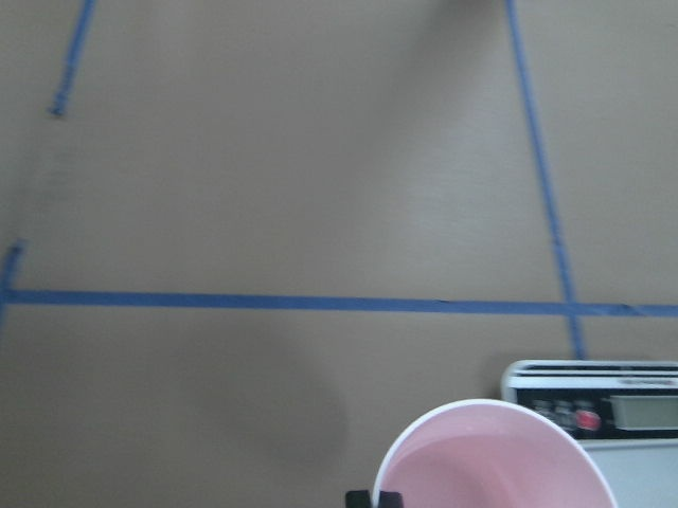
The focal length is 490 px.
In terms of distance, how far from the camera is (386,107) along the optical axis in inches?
16.76

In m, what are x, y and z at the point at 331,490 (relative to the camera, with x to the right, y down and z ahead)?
(-0.005, 0.144, 0.304)

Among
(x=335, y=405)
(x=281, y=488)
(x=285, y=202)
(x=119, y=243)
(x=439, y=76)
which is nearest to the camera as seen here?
(x=281, y=488)

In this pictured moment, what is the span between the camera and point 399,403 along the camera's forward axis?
330 mm

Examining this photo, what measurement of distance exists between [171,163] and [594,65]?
0.409 meters

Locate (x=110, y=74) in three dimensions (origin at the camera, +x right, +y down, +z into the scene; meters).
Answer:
(-0.187, -0.149, 0.401)

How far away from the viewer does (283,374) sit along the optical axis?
1.075ft

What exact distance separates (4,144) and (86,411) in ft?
0.692

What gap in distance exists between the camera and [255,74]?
1.381 ft

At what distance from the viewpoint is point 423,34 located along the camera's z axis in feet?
1.526

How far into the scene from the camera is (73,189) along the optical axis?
1.175 ft

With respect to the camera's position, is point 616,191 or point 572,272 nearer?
point 572,272

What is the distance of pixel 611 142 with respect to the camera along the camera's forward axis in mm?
445

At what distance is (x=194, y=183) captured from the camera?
37.3cm

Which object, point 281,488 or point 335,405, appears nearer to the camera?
point 281,488

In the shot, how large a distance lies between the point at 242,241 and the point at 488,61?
0.291 metres

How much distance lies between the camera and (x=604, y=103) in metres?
0.463

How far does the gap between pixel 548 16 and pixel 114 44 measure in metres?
0.415

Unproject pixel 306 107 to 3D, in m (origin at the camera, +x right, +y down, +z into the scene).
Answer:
(-0.028, -0.126, 0.415)

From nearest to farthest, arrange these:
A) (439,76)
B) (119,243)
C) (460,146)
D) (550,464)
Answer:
(550,464) → (119,243) → (460,146) → (439,76)

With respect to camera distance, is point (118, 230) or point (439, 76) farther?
point (439, 76)

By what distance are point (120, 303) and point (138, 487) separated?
11.6 centimetres

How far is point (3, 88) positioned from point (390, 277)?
33.5cm
